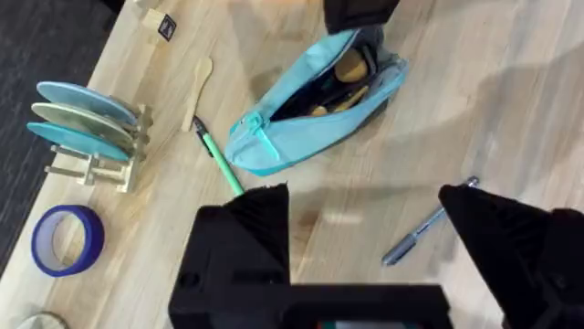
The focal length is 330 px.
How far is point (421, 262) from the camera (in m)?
0.382
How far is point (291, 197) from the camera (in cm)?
42.3
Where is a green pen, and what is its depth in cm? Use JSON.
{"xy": [210, 144], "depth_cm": 44.8}
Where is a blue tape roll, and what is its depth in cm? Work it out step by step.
Location: (49, 264)
Opposite edges: (32, 241), (103, 241)
Apparent span = 103 - 32 = 71 px
True span: about 10.0 cm
Depth = focal length * true span / apparent span = 330 * 10.0 / 71 = 46.5 cm
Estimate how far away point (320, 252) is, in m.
0.406
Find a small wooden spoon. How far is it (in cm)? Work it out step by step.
Location: (203, 68)
Opposite edges: (183, 131), (207, 58)
Apparent span = sqrt((207 - 183)^2 + (131 - 58)^2) = 77 px
True span: about 11.0 cm
Depth = focal length * true span / apparent span = 330 * 11.0 / 77 = 47.1 cm
